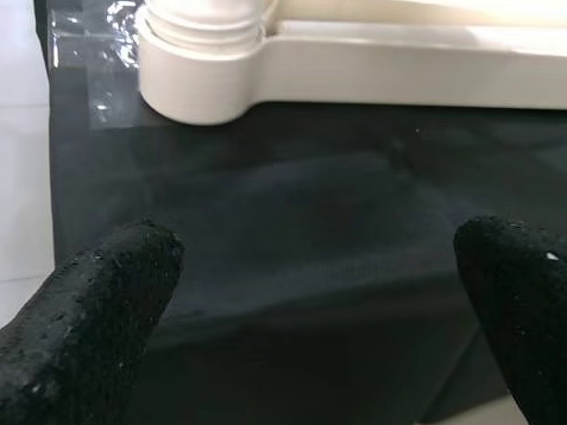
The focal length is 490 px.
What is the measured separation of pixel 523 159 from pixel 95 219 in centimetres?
23.8

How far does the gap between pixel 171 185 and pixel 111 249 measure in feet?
0.484

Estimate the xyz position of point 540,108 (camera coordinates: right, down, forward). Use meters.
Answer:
(0.164, -0.066, 0.310)

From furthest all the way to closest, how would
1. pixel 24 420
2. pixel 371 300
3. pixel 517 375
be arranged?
pixel 371 300 > pixel 517 375 > pixel 24 420

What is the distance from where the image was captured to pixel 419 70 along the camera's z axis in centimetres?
26.7

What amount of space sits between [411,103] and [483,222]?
0.208 m

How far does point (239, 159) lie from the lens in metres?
0.242

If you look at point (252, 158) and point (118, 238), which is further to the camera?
point (252, 158)

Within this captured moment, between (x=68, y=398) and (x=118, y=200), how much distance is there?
0.541 feet

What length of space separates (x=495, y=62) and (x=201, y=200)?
18.3cm

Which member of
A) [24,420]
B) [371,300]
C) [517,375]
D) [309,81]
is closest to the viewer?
[24,420]

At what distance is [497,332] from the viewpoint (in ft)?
0.282

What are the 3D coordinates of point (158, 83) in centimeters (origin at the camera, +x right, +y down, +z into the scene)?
(-6.2, -6.3, 23.7)

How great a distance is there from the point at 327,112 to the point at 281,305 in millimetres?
127

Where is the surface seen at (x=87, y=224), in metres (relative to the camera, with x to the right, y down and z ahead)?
(-0.083, 0.005, 0.205)

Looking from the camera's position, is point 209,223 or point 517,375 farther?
point 209,223

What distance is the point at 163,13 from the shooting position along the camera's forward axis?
0.707 ft

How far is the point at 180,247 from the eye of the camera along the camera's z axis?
0.342ft

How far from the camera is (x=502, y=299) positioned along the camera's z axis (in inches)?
3.36

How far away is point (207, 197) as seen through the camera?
0.730 feet

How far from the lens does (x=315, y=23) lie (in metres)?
0.251

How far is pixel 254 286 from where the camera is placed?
0.653 feet

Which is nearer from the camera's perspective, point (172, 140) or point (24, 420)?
point (24, 420)
